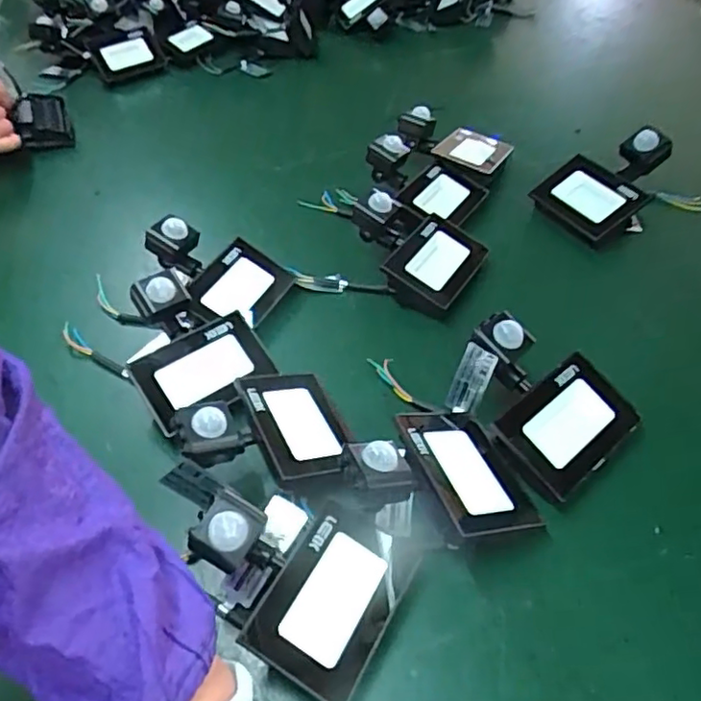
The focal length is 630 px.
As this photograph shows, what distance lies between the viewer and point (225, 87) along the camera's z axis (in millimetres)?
1043

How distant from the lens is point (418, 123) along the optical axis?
30.01 inches

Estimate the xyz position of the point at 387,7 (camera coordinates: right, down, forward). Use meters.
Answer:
(0.062, -0.573, 1.061)

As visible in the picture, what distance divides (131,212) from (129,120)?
341 mm

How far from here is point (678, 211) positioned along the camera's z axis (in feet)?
2.31

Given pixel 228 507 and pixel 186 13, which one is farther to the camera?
pixel 186 13

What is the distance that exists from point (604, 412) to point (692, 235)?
31.1cm

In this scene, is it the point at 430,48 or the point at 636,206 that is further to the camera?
the point at 430,48

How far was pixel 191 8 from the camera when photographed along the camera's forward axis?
1094 mm

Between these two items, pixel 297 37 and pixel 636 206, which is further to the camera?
pixel 297 37

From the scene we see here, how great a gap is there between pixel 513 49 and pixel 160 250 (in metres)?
0.78

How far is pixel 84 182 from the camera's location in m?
0.83

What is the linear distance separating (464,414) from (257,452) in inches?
6.51

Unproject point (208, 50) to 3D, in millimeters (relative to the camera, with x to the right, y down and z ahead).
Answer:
(-231, -490, 1036)

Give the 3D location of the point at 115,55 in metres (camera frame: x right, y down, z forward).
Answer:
(-0.375, -0.472, 1.015)

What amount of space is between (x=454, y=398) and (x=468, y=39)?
2.518 feet

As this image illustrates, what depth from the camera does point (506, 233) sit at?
704 mm

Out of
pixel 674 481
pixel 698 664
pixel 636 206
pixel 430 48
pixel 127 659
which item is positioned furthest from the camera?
pixel 430 48

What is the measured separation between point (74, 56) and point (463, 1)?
2.147ft

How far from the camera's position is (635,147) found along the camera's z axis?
0.66 metres

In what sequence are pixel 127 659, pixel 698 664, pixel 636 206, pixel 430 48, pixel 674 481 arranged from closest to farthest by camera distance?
pixel 127 659 → pixel 698 664 → pixel 674 481 → pixel 636 206 → pixel 430 48

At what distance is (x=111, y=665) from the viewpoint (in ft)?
0.88

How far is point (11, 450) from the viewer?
267mm
